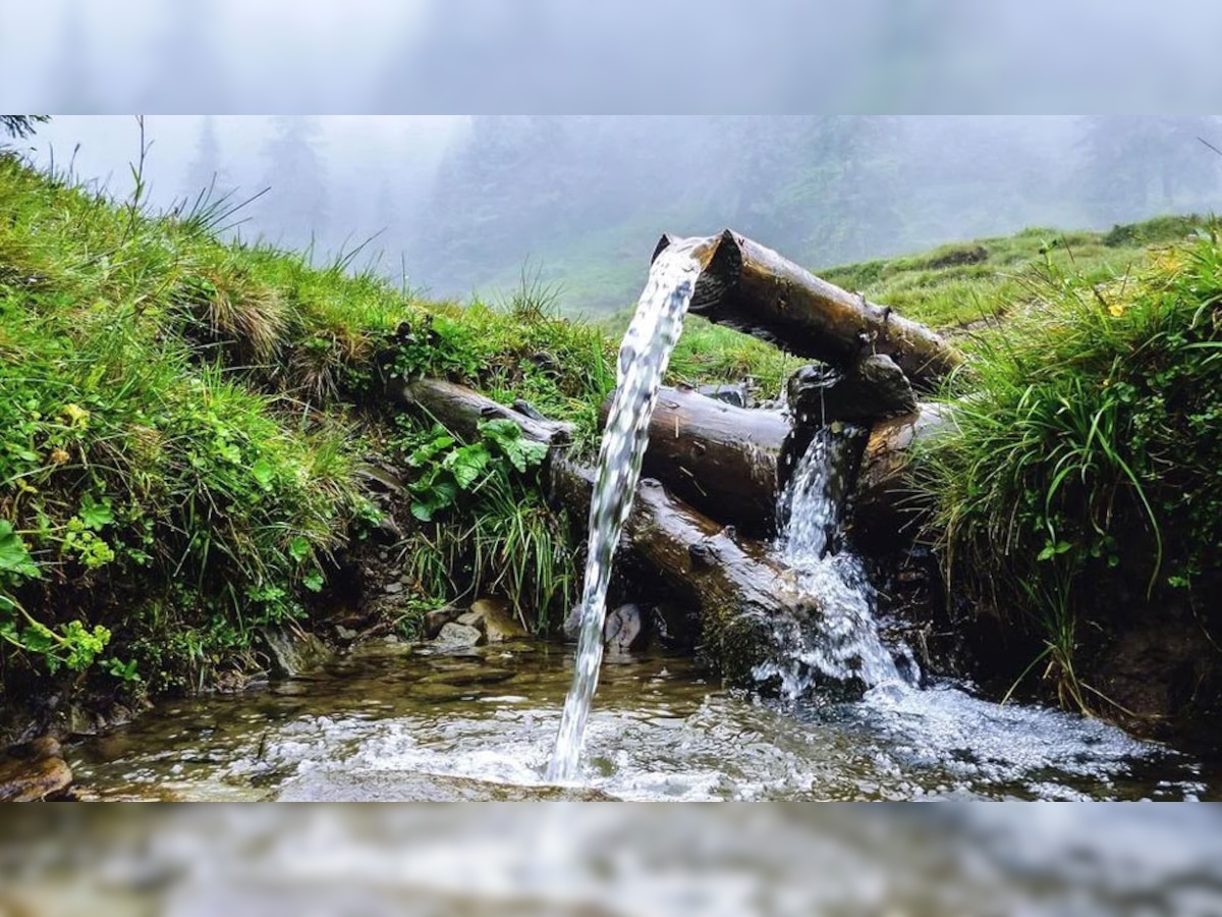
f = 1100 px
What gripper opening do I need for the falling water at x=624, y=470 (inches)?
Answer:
2.3
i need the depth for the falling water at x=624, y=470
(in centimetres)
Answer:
158.5
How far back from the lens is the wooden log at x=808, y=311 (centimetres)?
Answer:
151.7
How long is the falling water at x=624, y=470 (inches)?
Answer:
29.8
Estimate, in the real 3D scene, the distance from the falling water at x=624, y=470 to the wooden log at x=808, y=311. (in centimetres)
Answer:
34.2
